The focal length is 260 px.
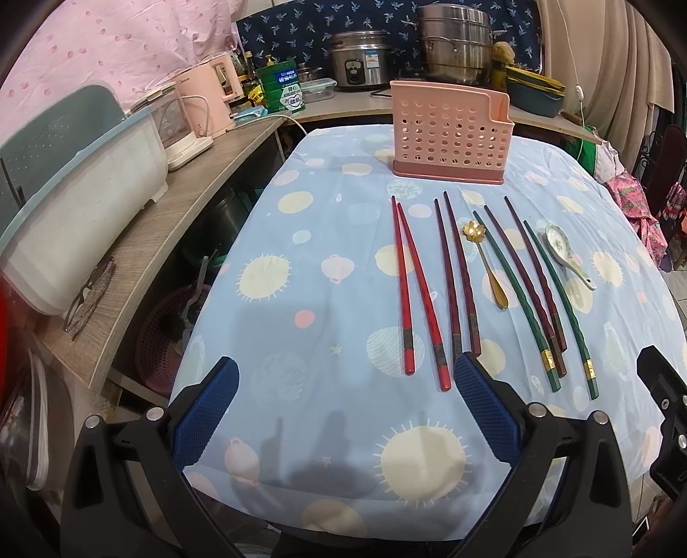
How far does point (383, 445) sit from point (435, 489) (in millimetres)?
54

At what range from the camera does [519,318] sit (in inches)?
8.24

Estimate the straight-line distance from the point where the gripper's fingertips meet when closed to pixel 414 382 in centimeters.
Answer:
9.6

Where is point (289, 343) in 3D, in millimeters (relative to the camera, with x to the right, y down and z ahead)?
(-50, 58, 229)

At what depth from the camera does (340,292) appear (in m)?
0.259

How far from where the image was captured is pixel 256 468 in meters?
0.158

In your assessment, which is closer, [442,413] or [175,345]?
[442,413]

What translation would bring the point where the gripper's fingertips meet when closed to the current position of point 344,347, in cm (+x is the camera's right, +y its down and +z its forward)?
(0.0, 2.3, 9.0)

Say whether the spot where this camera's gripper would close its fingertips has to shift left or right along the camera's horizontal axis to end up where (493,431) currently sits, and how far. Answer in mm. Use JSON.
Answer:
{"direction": "right", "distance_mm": 52}

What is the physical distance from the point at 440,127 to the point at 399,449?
0.378 meters

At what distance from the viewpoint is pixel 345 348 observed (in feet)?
0.722

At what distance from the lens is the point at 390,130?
0.522 meters

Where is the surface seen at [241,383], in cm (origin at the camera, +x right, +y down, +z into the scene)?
(-9.1, 9.3, 20.8)

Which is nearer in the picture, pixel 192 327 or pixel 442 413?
pixel 442 413

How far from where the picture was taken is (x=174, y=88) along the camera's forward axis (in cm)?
43.1

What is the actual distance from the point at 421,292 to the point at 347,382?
109mm

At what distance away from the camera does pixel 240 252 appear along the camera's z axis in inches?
12.65

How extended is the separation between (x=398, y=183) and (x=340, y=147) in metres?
0.191

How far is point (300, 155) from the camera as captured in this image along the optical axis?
0.477m

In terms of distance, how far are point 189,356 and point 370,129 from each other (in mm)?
572

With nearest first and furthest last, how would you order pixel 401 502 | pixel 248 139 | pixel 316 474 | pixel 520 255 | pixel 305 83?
pixel 401 502
pixel 316 474
pixel 520 255
pixel 248 139
pixel 305 83

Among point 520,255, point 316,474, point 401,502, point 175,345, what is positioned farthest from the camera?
point 175,345

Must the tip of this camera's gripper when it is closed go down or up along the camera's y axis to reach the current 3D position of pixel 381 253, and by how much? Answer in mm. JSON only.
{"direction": "up", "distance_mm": 63}

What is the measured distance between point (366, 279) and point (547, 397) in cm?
20.9

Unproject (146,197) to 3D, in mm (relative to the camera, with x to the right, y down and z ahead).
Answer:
(-359, -147, 364)

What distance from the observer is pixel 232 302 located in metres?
0.269

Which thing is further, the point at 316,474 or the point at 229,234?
the point at 229,234
